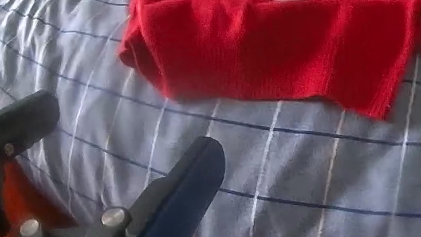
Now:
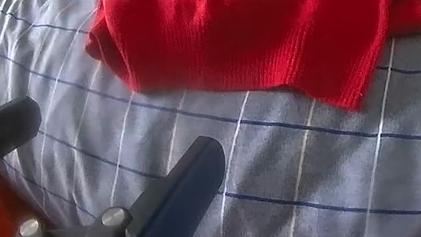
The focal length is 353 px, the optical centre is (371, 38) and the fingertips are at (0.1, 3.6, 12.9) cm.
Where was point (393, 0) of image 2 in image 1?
[419, 17]
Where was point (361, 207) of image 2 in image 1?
[386, 211]
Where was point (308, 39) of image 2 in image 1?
[339, 53]
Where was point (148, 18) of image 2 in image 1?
[182, 29]
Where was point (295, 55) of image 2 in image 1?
[326, 68]
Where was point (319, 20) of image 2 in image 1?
[349, 36]
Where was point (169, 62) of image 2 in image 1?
[203, 71]
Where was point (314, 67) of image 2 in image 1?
[344, 79]
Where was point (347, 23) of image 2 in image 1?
[376, 39]
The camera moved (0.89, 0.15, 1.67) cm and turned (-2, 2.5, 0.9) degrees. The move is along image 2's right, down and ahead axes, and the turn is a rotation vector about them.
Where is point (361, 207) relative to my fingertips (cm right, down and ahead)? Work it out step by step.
In image 1: (386, 211)
Lens distortion: too large to triangulate
Depth: about 20.6 cm
Right of the camera: about -0.6 cm
Down from the camera: about 10.8 cm
From the fingertips = (right, down, depth) - fingertips = (-0.6, 10.8, 20.6) - (0.1, 3.6, 12.9) = (-0.7, 7.2, 7.7) cm
Between the fingers? no
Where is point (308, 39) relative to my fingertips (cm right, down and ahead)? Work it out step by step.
In image 1: (339, 53)
Lens distortion: small
Without the rotation = (339, 53) rotated by (2, -2.5, -0.9) degrees = (324, 41)
Disparity in x = 324 - 308 = 16 px
Pixels from centre = 324 - 371 = -47 px
Depth = (focal length * move right - pixels from centre * move ahead) / disparity = (353 * 0.89 - (-47) * 1.67) / 16 = (314.17 - (-78.49)) / 16 = 392.66 / 16 = 24.5 cm
Right of the camera = (x - centre x) * depth / focal length = (308 - 371) * 24.5 / 353 = -4.4 cm
Down from the camera = (y - centre y) * depth / focal length = (39 - 38) * 24.5 / 353 = 0.1 cm
From the fingertips = (right, down, depth) - fingertips = (-4.4, 0.1, 24.5) - (0.1, 3.6, 12.9) = (-4.5, -3.5, 11.6) cm
Between the fingers? no
